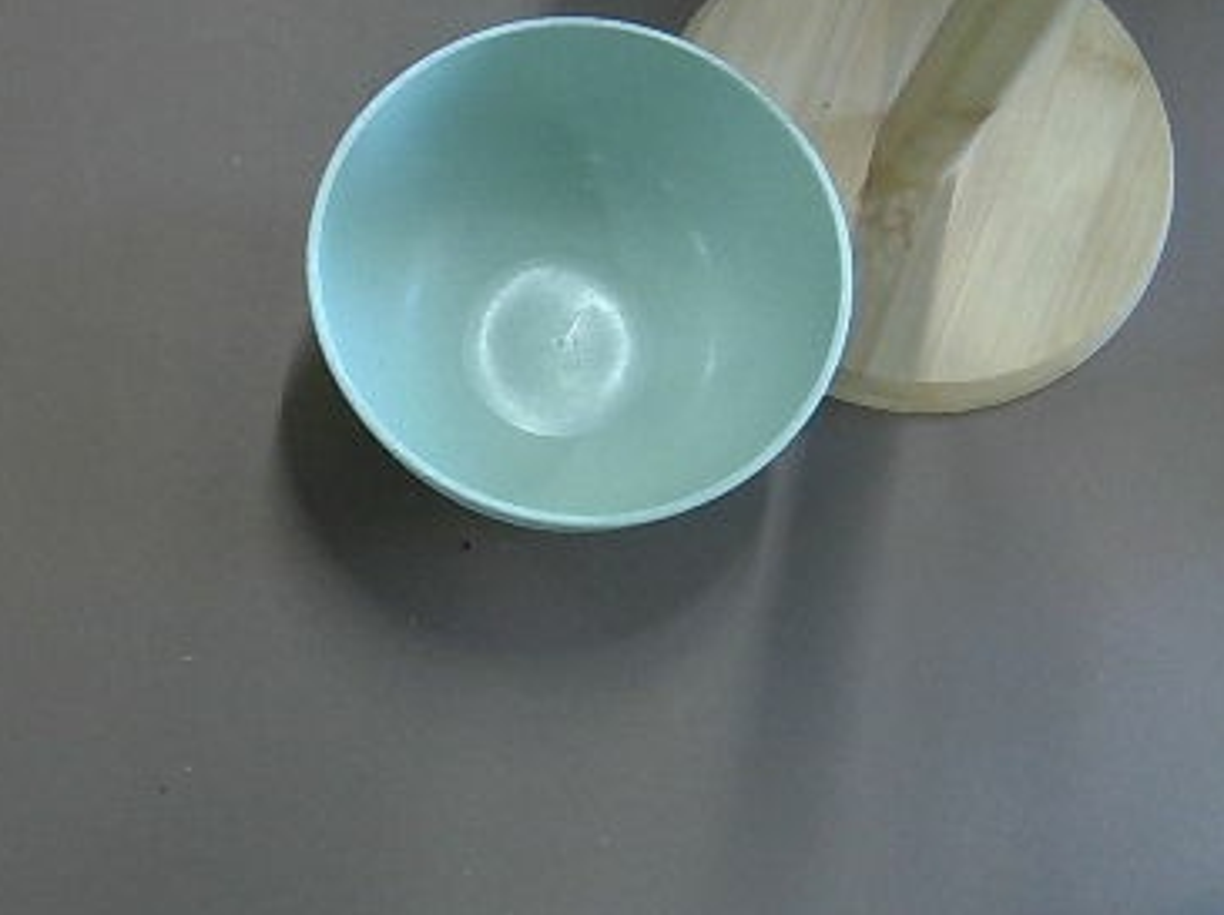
Does the green bowl measure less than 8 cm from side to side? Reply YES or NO. Answer: NO
